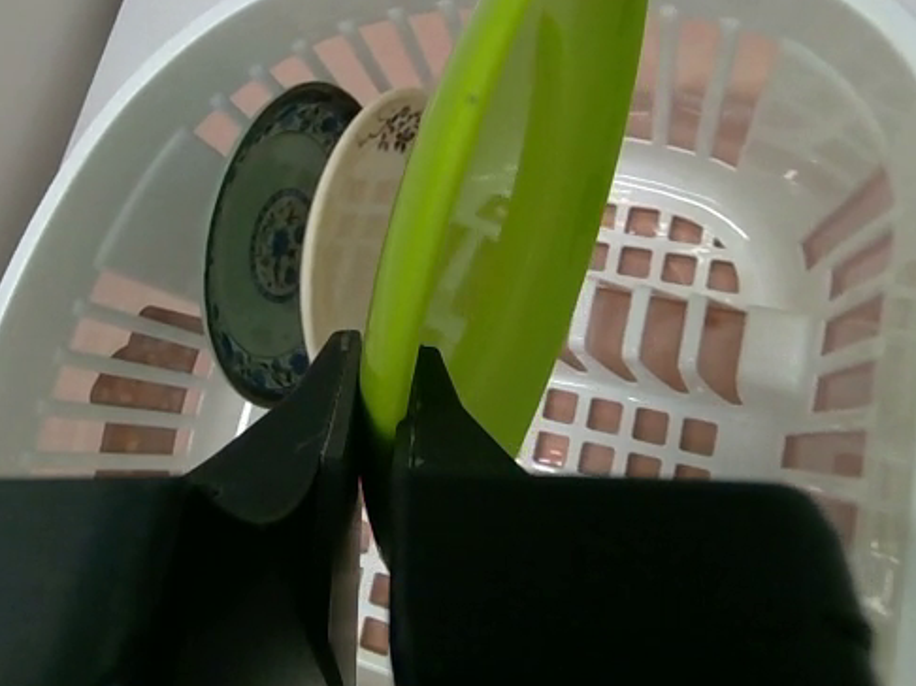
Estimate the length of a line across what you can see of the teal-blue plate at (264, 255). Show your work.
Real size ≈ 13.3 cm
Edge pixels: (238, 392), (302, 84)
Size in the image = √((302 − 238)² + (392 − 84)²) = 315 px
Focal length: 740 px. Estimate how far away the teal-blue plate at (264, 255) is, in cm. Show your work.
Distance from the camera = focal length × real size / size in the image = 740 × 13.3 / 315 = 31.2 cm
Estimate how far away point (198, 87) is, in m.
0.312
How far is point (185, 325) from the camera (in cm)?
37.8
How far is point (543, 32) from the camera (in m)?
0.166
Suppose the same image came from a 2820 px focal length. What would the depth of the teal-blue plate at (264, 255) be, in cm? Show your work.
Distance from the camera = focal length × real size / size in the image = 2820 × 13.3 / 315 = 119.1 cm
